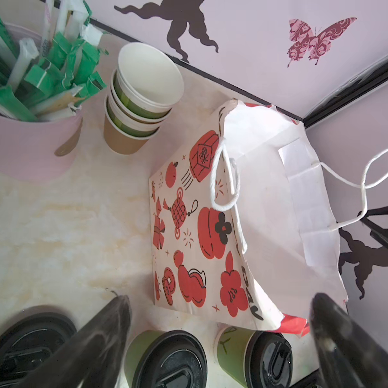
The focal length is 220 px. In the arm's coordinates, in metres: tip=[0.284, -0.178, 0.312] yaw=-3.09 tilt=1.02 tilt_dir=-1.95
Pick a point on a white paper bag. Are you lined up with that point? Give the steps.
White paper bag: pixel (260, 207)
Where the gripper would land, going straight down: (102, 296)
Gap right in the image ~ 0.183 m
Gap up in the image ~ 0.118 m
Image right, in the arm's axes = (cos(yaw), sin(yaw)) = (cos(-3.09), sin(-3.09)) = (-0.999, -0.052)
Image up, in the arm's axes = (-sin(yaw), cos(yaw)) = (0.052, -0.999)
Move = gap right * image right + gap up * image up = 0.183 * (-0.999, -0.052) + 0.118 * (0.052, -0.999) = (-0.177, -0.127) m
Goal = tip + move = (0.284, -0.178) + (-0.177, -0.127) = (0.107, -0.305) m
Distance to move = sqrt((-0.177)**2 + (-0.127)**2) = 0.218 m
Lined up (within 0.02 m)? 0.218 >= 0.02, so no
